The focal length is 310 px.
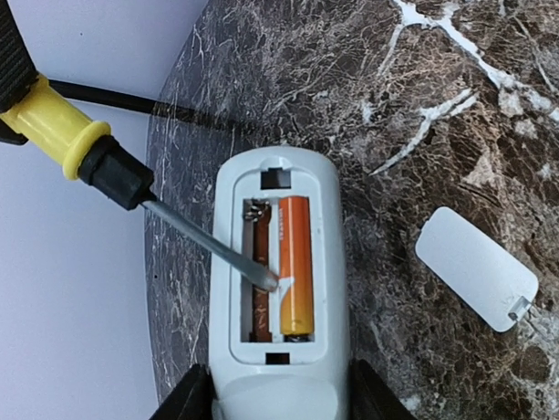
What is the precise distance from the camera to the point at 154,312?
495 millimetres

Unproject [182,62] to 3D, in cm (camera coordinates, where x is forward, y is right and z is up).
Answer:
(53.4, -18.4, 28.2)

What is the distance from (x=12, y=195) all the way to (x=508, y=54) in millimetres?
763

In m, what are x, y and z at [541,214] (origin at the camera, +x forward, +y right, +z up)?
(0.093, 0.103, -0.001)

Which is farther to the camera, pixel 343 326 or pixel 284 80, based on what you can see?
pixel 284 80

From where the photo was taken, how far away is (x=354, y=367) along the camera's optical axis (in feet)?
0.278

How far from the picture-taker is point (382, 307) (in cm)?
15.1

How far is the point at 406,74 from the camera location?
15.2cm

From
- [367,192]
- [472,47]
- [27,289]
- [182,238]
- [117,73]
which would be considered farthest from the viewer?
[117,73]

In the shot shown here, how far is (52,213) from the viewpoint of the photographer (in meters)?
0.527

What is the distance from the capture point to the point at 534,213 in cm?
9.6

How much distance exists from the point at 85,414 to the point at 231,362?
56.6 cm

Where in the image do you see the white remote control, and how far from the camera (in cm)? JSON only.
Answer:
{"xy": [276, 393], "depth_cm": 7.7}

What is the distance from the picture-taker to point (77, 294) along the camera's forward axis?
49.5 cm

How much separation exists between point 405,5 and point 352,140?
0.093m

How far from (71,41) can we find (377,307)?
0.784 meters

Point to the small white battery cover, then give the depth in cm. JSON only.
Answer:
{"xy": [477, 269], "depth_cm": 10.9}

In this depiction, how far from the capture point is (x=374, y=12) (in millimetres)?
172
